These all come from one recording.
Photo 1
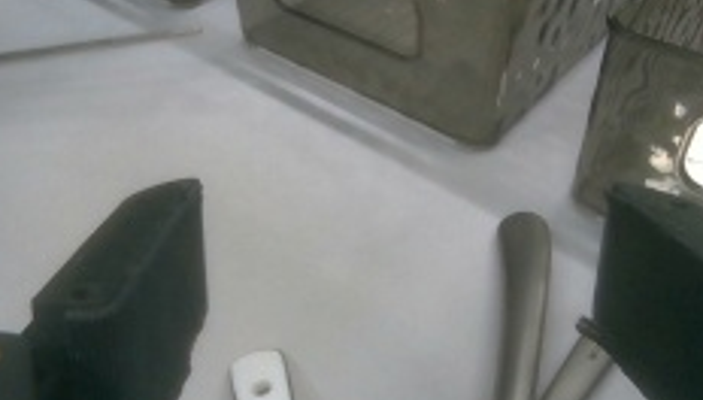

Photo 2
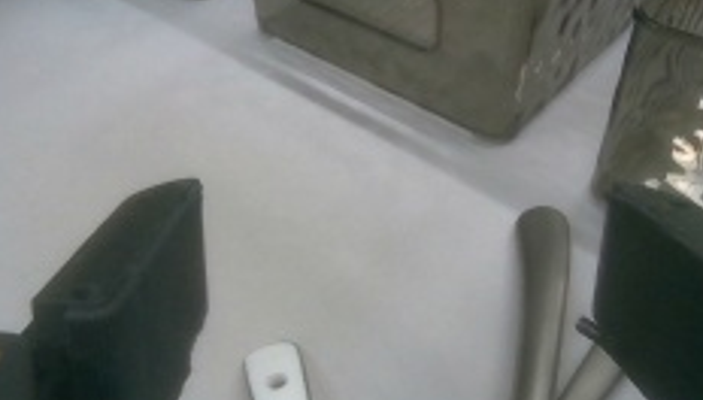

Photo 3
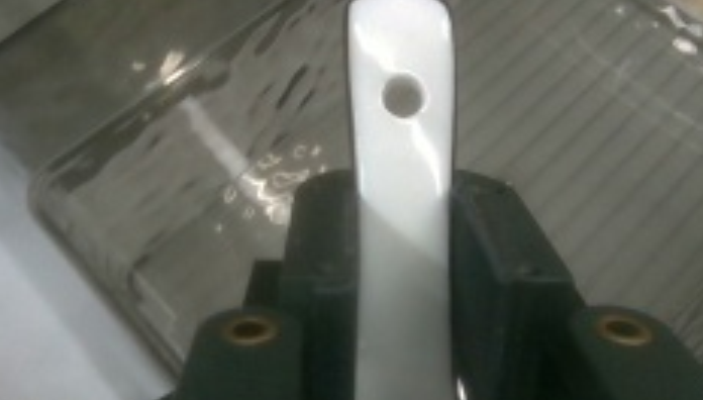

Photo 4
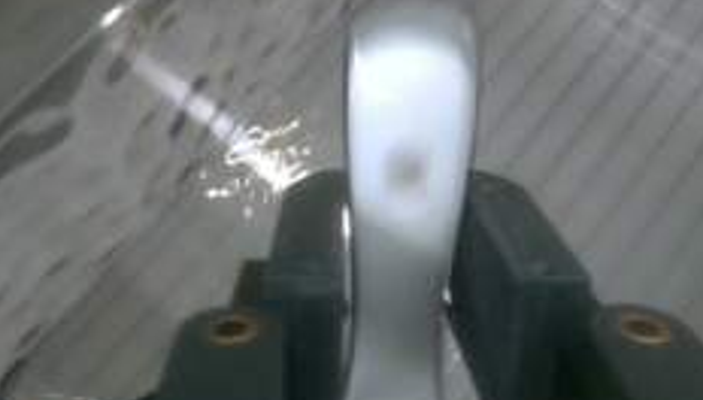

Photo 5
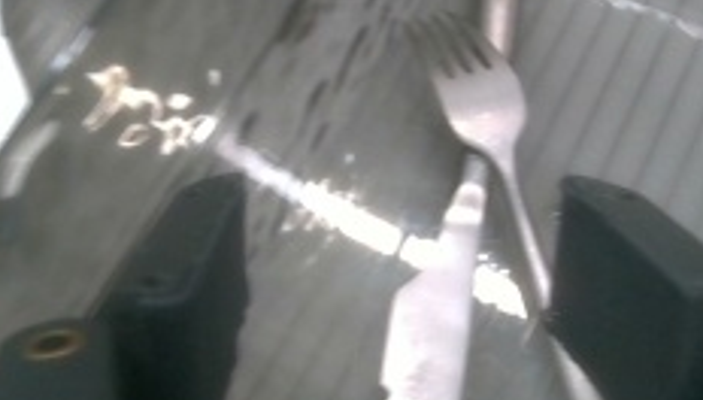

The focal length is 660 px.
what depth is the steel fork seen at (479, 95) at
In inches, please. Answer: 7.6
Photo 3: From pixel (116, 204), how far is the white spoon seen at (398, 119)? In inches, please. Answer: 5.8
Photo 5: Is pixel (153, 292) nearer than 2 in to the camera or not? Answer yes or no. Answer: no
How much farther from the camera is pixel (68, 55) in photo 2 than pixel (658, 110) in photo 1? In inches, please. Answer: 5.0
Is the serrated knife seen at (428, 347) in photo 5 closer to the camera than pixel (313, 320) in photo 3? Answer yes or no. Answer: no
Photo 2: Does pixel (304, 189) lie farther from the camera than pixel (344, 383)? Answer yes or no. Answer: yes
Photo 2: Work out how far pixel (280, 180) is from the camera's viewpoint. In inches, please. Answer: 10.4
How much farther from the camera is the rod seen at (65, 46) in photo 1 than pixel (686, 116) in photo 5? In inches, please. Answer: 5.3
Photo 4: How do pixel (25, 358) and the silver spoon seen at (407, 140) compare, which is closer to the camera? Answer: silver spoon seen at (407, 140)
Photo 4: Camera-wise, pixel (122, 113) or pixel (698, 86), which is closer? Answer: pixel (122, 113)
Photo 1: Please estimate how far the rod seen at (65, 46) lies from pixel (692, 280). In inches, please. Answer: 13.3
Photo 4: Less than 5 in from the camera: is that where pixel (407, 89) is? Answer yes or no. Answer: yes
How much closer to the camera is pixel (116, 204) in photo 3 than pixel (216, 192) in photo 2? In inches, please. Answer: 2.1
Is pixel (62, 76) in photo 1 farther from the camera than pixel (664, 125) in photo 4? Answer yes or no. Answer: yes
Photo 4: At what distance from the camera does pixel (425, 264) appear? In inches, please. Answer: 3.5
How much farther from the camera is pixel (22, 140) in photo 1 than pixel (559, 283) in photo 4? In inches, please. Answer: 8.6
